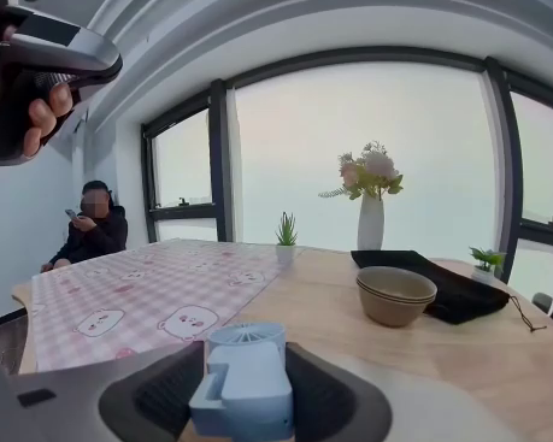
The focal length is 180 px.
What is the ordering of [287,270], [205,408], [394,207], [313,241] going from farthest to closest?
[313,241] > [394,207] > [287,270] > [205,408]

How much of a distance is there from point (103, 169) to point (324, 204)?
83.23 inches

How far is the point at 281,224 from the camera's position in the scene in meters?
0.532

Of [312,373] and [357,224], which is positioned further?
[357,224]

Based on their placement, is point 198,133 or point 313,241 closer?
point 313,241

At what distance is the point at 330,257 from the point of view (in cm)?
56.7

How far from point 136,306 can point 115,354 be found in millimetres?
126

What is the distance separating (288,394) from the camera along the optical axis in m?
0.061

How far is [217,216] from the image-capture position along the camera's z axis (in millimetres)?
1194

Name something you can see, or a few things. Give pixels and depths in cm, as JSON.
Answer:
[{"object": "fan", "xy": [241, 390], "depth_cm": 6.0}]

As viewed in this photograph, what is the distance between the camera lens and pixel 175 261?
1.675 ft

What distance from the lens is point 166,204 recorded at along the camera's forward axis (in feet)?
5.029

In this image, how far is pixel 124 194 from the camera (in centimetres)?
132.2

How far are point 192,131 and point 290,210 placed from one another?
0.995 metres

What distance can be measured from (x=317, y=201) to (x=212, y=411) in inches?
41.63

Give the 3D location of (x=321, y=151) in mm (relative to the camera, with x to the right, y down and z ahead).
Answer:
(252, -391, 1024)

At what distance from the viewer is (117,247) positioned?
1.017 meters

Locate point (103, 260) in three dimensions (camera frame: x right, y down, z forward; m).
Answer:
(-0.653, 0.125, 0.493)
